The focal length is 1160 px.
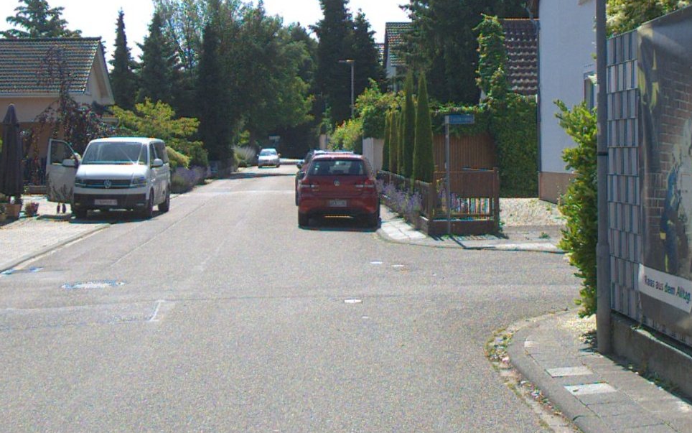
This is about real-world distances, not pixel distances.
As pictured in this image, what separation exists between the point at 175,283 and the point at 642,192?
287 inches

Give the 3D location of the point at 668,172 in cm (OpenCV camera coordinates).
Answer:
(216, -28, 773)

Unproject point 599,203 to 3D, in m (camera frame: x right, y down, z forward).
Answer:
(2.10, -0.10, 9.57)

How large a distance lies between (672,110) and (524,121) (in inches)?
1124

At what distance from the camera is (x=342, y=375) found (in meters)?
8.28

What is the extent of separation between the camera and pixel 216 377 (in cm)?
815

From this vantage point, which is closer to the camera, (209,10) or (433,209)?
(433,209)

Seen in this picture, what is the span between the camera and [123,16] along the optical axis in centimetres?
6708

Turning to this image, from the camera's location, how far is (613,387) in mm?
7548

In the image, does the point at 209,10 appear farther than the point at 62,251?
Yes

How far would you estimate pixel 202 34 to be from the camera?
72.4m

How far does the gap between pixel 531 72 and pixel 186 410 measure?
3116 cm

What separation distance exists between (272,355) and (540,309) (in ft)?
11.7

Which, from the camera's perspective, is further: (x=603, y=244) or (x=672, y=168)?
(x=603, y=244)

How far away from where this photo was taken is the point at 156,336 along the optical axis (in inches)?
394

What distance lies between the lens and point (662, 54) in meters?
7.81

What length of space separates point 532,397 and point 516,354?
4.83ft

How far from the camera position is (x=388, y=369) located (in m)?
8.41

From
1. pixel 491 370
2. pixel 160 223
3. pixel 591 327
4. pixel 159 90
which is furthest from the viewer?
pixel 159 90

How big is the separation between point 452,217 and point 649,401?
14.7m

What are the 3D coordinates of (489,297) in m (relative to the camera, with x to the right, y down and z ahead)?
(1.52, 0.82, 12.38)

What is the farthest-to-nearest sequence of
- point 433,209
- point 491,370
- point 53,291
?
point 433,209, point 53,291, point 491,370

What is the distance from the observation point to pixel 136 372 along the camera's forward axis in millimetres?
8296
